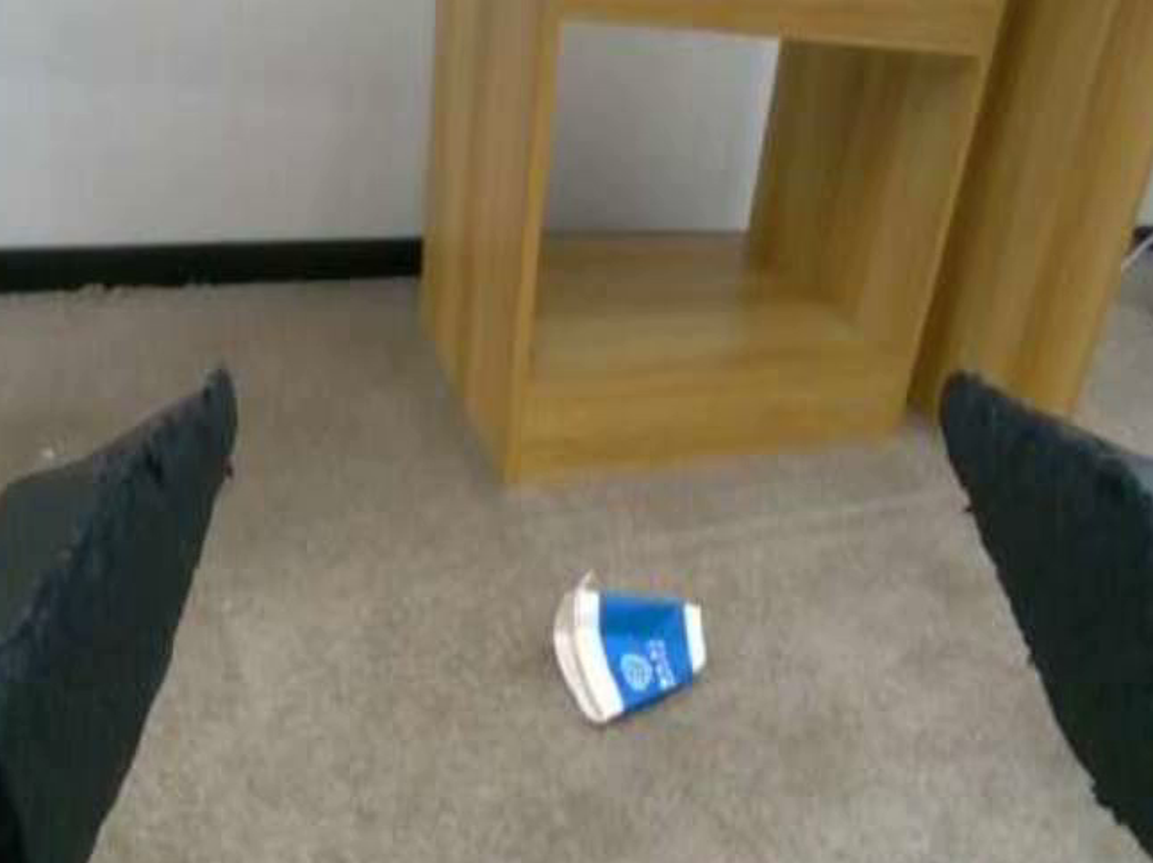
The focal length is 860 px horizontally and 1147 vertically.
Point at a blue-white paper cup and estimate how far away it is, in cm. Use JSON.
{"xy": [630, 649], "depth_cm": 72.7}
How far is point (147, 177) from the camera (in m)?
1.174
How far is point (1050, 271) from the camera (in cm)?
101.4
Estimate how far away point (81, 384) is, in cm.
100.7
